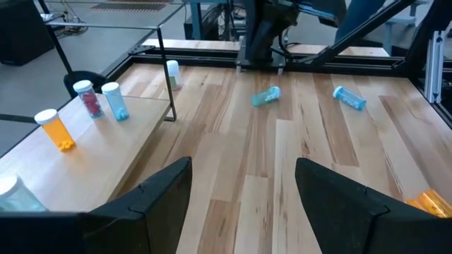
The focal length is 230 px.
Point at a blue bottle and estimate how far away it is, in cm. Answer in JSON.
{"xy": [342, 94], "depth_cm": 48.0}
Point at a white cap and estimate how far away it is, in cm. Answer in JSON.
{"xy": [44, 117], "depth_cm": 30.7}
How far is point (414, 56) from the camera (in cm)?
51.8
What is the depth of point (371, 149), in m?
0.382
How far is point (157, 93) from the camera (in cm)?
53.5
